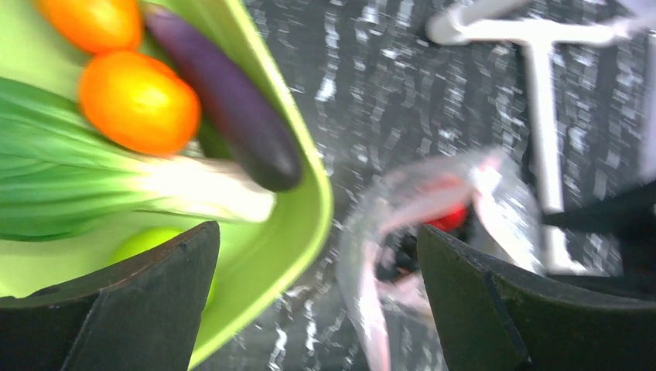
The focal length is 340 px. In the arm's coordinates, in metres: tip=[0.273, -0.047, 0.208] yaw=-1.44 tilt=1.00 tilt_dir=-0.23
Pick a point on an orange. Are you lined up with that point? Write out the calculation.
Orange: at (140, 103)
Spot straight below the gripper: (237, 215)
Offset right in the picture ≈ -0.070 m
Offset up in the picture ≈ 0.072 m
Picture right, in the arm's axes = (cos(yaw), sin(yaw)) = (cos(-1.44), sin(-1.44)) = (0.130, -0.991)
Picture up, in the arm's axes = (-sin(yaw), cos(yaw)) = (0.991, 0.130)
Move = offset right × picture right + offset up × picture up = -0.070 × (0.130, -0.991) + 0.072 × (0.991, 0.130) = (0.062, 0.079) m
New position = tip + move = (0.273, -0.047) + (0.062, 0.079) = (0.335, 0.032) m
Length of the move = √(0.062² + 0.079²) = 0.100 m
Lined up (within 0.02 m)? 0.100 ≥ 0.02, so no
